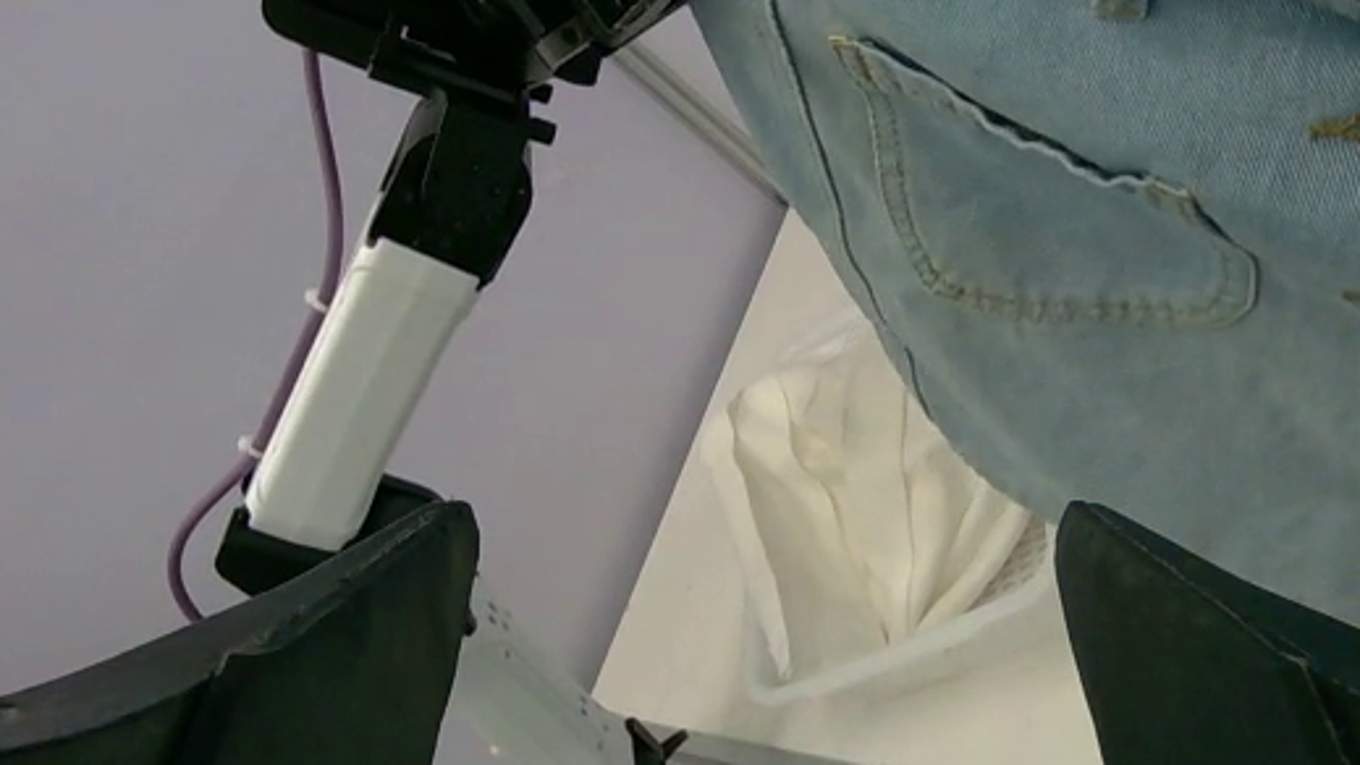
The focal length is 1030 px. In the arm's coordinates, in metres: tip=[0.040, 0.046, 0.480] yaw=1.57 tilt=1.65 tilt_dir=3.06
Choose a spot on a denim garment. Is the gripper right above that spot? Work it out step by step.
Denim garment: pixel (1065, 79)
Spot straight below the gripper: below the image
Gap right in the image ≈ 0.052 m
Gap up in the image ≈ 0.142 m
Image right, in the arm's axes = (cos(yaw), sin(yaw)) = (cos(1.57), sin(1.57)) = (0.001, 1.000)
Image up, in the arm's axes = (-sin(yaw), cos(yaw)) = (-1.000, 0.001)
Move = gap right · image right + gap up · image up = 0.052 · (0.001, 1.000) + 0.142 · (-1.000, 0.001) = (-0.142, 0.052) m
Target = tip + move = (0.040, 0.046) + (-0.142, 0.052) = (-0.102, 0.098) m
Length of the move = √((-0.142)² + 0.052²) = 0.151 m
Lined up (within 0.02 m)? 0.151 ≥ 0.02, so no
